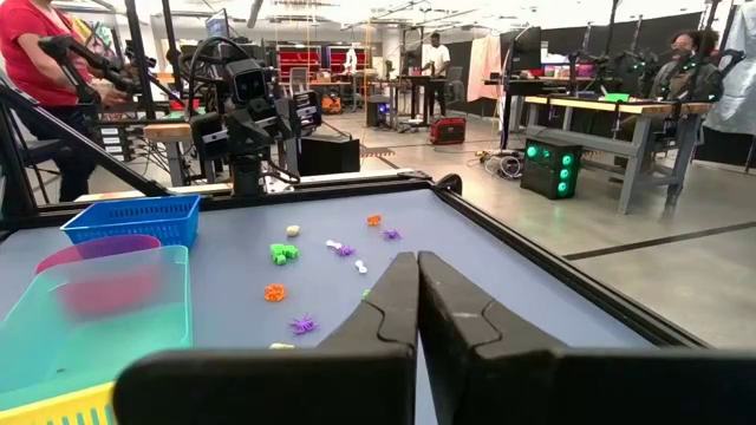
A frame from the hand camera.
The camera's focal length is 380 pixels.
Hooking the yellow basket at column 83, row 407 and towing it leftward across the picture would take it which way, away from the centre or toward the centre? -> away from the centre
Is the gripper's horizontal pixel coordinate larger or smaller than the purple spider at column 305, row 325's, when x is measured from the right edge of the camera image? -> smaller
If the goal is to get the yellow basket at column 83, row 407 farther from the photo's vertical midline, should I tap its left or right side? -> right
